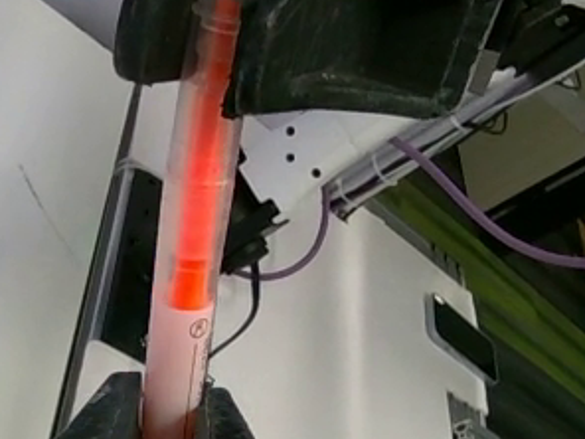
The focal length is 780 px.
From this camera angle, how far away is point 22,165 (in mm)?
636

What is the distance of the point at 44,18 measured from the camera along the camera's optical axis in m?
0.754

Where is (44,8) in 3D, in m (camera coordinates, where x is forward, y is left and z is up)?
(0.764, 0.244, 0.206)

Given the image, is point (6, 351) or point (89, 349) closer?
point (6, 351)

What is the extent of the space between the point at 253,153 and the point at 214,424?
0.469 m

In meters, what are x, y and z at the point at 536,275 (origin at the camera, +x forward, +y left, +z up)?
(4.008, -1.200, -0.289)

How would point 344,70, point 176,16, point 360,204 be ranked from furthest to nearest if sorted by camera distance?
point 360,204 → point 344,70 → point 176,16

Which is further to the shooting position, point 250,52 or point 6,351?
point 6,351

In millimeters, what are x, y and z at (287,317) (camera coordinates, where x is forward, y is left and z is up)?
(807, 6, -102)

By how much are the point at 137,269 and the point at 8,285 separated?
123 mm

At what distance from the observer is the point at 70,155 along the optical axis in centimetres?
68.6

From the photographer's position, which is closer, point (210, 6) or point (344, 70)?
point (210, 6)

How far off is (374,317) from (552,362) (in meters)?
2.926

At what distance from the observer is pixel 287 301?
0.821 metres

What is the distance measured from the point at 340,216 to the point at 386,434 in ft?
0.924

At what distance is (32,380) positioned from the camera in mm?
535

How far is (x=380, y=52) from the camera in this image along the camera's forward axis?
0.169 m

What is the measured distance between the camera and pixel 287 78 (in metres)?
0.138

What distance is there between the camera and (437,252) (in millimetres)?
1172

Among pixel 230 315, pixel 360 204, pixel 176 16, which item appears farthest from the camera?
pixel 360 204

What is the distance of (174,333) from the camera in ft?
0.401

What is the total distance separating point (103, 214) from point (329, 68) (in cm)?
55.4

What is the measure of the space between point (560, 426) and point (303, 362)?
286.3 centimetres
